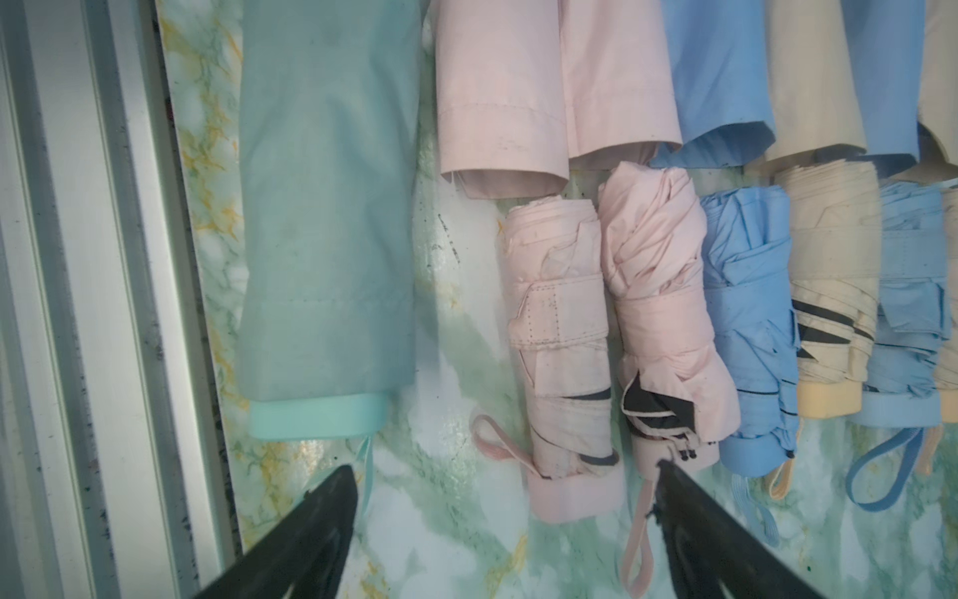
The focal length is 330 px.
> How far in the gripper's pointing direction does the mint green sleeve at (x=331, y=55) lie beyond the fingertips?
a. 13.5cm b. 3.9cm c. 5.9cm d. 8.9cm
d
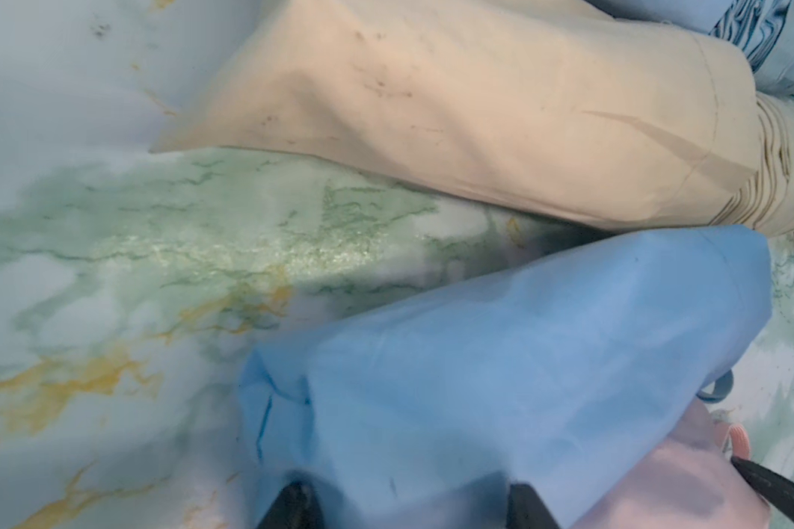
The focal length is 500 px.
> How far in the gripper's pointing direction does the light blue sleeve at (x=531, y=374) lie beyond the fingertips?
2.1cm
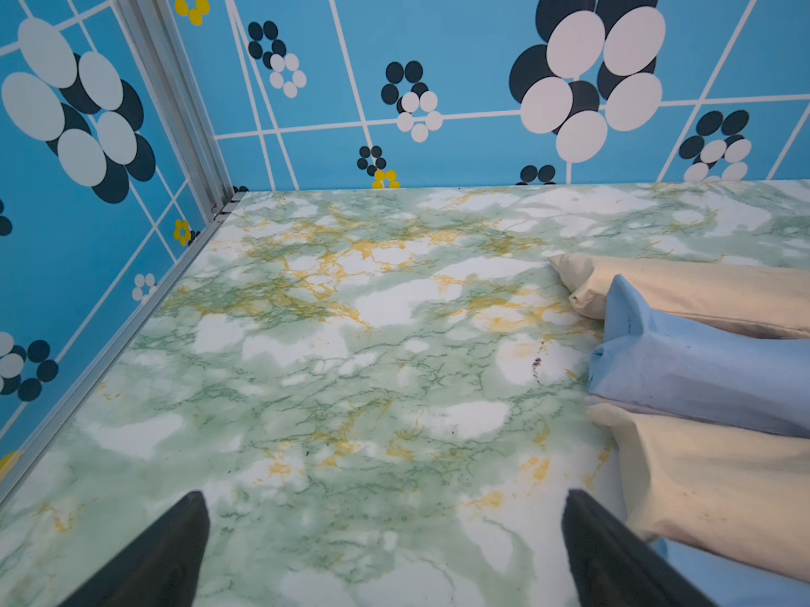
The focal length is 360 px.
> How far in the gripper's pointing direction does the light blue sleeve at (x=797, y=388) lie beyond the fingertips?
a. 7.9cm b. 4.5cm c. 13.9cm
a
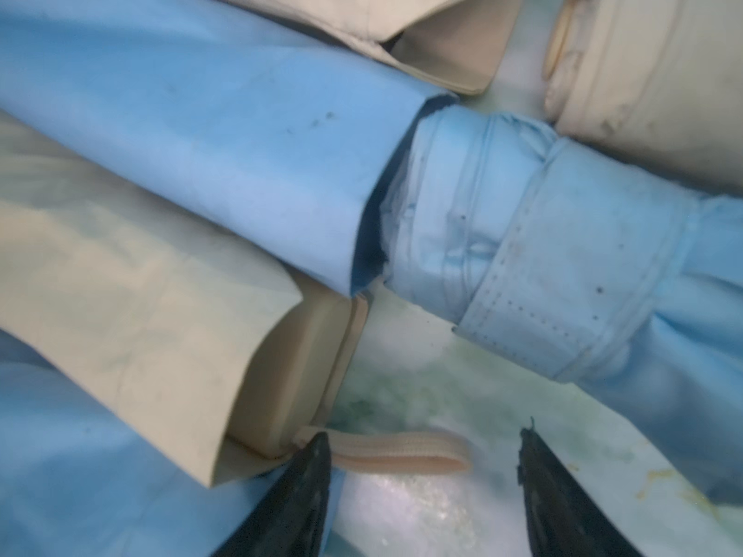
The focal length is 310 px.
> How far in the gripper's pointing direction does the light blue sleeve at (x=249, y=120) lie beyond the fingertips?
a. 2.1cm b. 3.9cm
a
